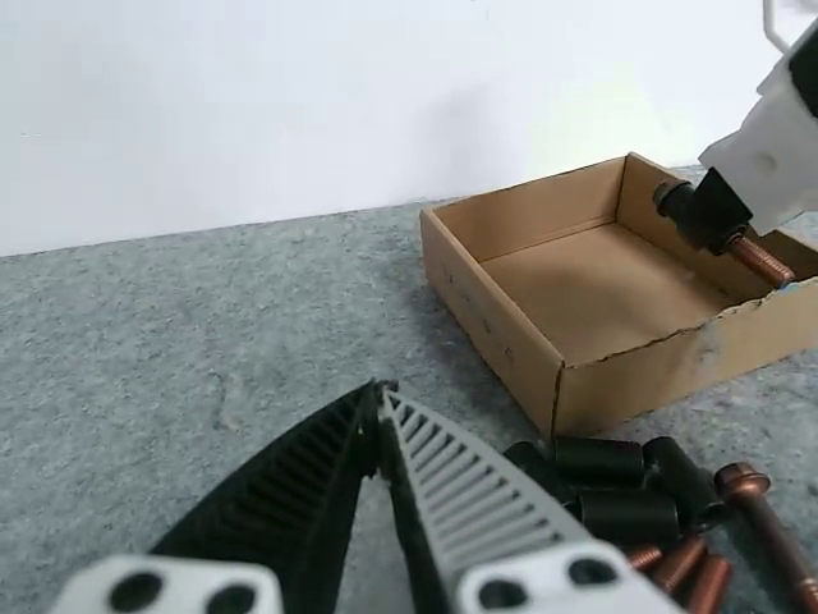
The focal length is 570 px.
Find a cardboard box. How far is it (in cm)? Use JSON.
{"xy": [601, 319], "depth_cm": 32.2}
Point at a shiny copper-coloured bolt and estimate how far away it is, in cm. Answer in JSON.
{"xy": [717, 574], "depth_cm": 19.9}
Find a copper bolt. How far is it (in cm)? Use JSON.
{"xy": [748, 252], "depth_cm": 25.5}
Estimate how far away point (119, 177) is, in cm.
44.0
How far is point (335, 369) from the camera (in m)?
0.315
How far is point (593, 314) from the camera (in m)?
0.326
